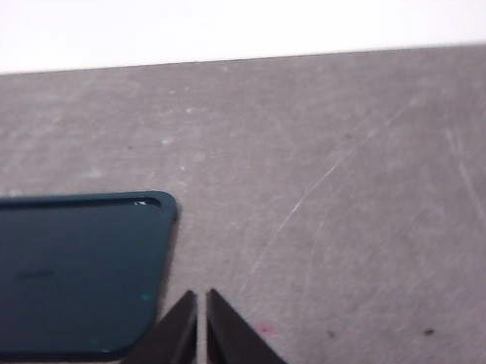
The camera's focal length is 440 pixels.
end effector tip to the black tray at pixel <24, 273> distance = 0.233 meters.
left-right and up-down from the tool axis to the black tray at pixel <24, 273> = Left: 0.126 meters, then down: 0.094 meters.
